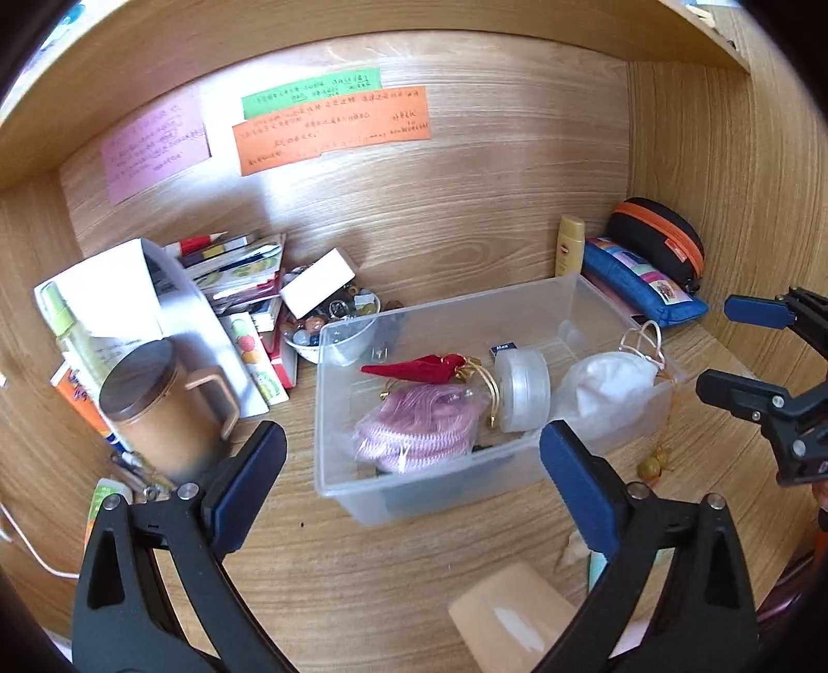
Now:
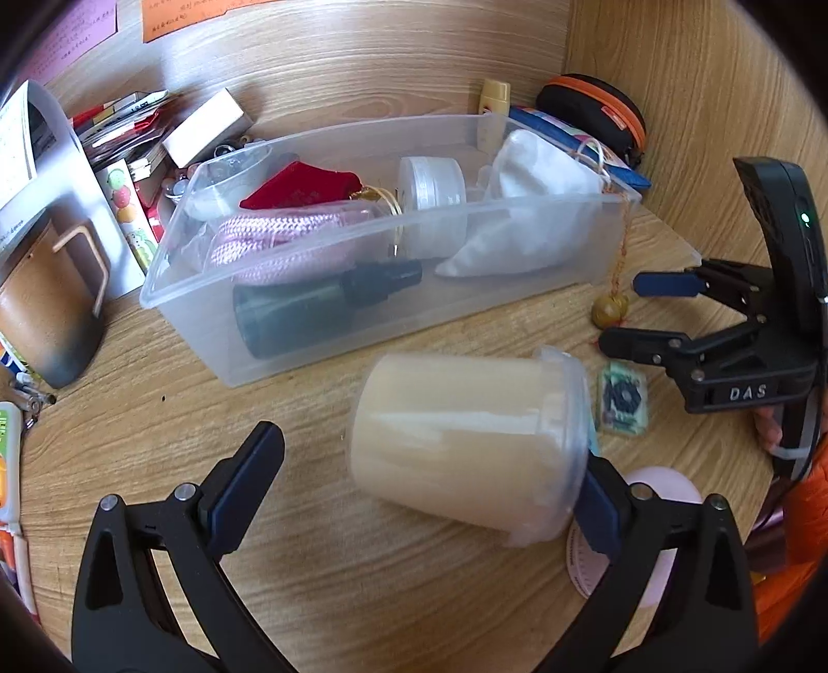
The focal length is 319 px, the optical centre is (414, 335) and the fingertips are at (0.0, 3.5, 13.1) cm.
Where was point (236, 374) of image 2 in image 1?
[371, 519]
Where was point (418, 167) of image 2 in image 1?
[513, 363]
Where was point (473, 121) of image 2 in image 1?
[555, 285]
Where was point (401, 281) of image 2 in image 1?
[500, 462]
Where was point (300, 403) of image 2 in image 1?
[419, 541]
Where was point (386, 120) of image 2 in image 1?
[482, 294]
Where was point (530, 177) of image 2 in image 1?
[599, 393]
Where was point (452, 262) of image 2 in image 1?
[536, 438]
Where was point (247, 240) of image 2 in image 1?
[393, 446]
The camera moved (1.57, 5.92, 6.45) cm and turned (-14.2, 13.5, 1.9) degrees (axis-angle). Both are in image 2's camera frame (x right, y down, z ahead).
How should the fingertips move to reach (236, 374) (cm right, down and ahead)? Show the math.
Same point in image 1: (371, 519)
Lens distortion: too large to triangulate
Depth ~ 13.9 cm
Right of the camera ~ -8.8 cm
Down from the camera ~ 1.9 cm
Offset = (right, down, depth) - fingertips = (-8.8, 1.9, 13.9) - (0.0, 3.5, 13.1) = (-8.8, -1.6, 0.8) cm
Is that point where the fingertips would close? no
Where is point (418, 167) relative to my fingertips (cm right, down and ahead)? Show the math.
Same point in image 1: (513, 363)
Lens distortion: too large to triangulate
Depth ~ 15.8 cm
Right of the camera ~ 0.2 cm
Down from the camera ~ -9.2 cm
Offset = (right, down, depth) - fingertips = (0.2, -9.2, 15.8) - (0.0, 3.5, 13.1) = (0.2, -12.7, 2.7) cm
Is that point where the fingertips would close? no
